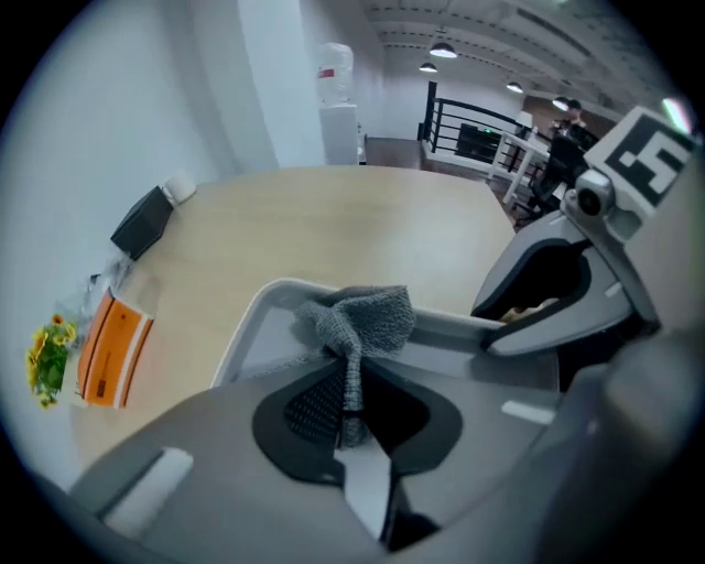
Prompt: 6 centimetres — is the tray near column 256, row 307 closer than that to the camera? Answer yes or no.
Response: No

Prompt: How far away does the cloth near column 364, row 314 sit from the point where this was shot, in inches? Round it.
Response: The camera is 5 inches from the cloth near column 364, row 314.

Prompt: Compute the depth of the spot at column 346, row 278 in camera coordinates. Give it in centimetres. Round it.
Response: The depth is 17 centimetres.

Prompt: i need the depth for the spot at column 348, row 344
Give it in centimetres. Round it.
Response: The camera is 10 centimetres from the spot at column 348, row 344.

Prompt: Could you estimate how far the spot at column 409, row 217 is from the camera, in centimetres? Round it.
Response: It's about 22 centimetres away.

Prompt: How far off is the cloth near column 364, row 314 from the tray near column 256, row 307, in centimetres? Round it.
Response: Best guess: 9 centimetres.

